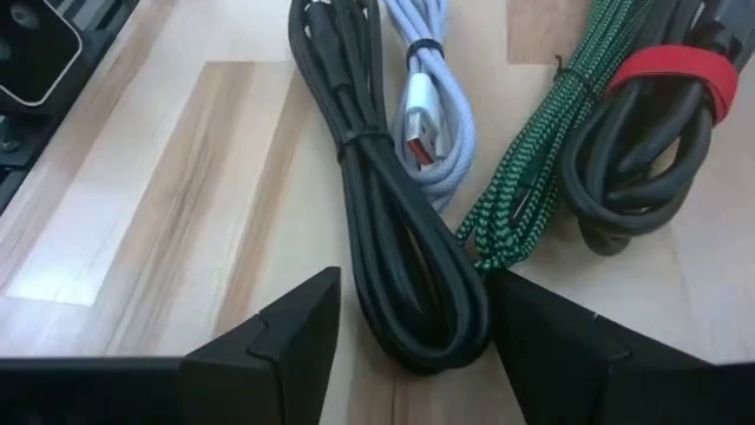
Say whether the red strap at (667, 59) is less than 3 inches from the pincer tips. nope
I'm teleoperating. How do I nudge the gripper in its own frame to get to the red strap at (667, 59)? 3.0 inches right; 2.3 inches up; 1.1 inches forward
